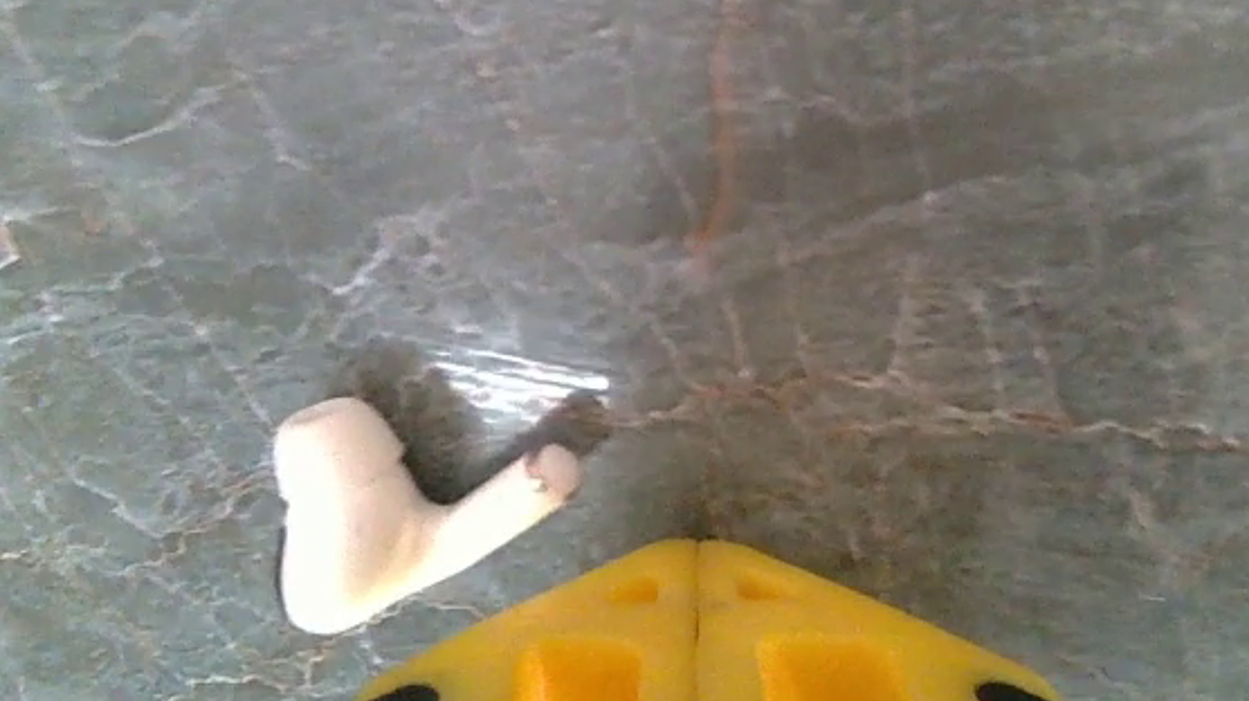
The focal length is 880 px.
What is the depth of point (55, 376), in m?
0.101
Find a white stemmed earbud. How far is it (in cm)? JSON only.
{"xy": [389, 520], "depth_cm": 8.9}
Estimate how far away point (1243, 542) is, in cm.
7.9
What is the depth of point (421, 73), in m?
0.078
